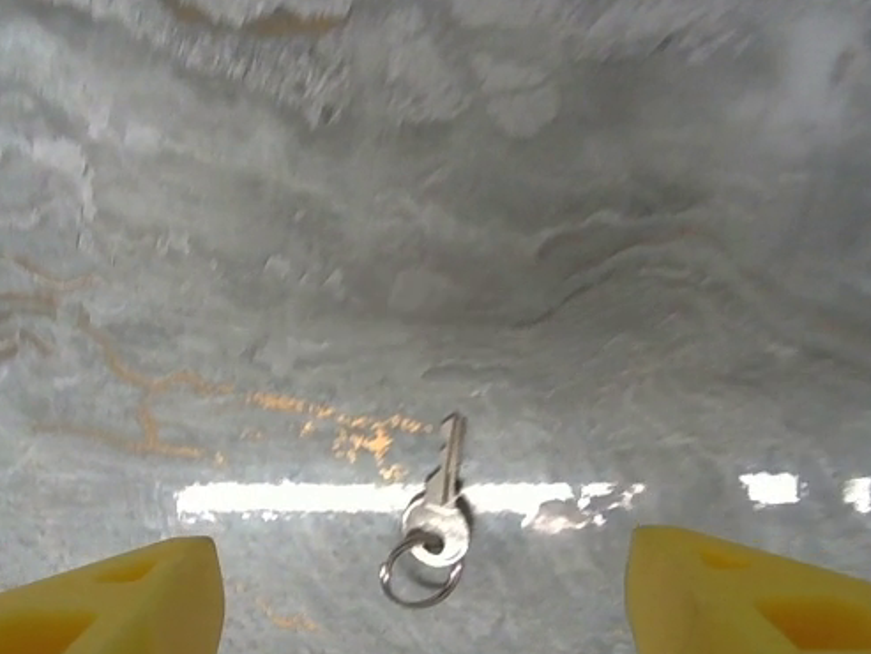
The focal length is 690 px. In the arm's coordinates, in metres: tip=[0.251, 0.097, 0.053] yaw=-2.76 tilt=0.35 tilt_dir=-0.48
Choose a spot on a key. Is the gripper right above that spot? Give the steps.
Key: at (446, 488)
Going straight down, the gripper lands at: (472, 448)
Offset right in the picture ≈ -0.005 m
Offset up in the picture ≈ -0.009 m
Picture right, in the arm's axes = (cos(yaw), sin(yaw)) = (cos(-2.76), sin(-2.76)) = (-0.928, -0.372)
Picture up, in the arm's axes = (-sin(yaw), cos(yaw)) = (0.372, -0.928)
Move = offset right · picture right + offset up · picture up = -0.005 · (-0.928, -0.372) + (-0.009) · (0.372, -0.928) = (0.001, 0.010) m
New position = tip + move = (0.251, 0.097) + (0.001, 0.010) = (0.252, 0.107) m
Distance to move = √(0.001² + 0.010²) = 0.010 m
Lined up (within 0.02 m)? 0.010 < 0.02, so yes
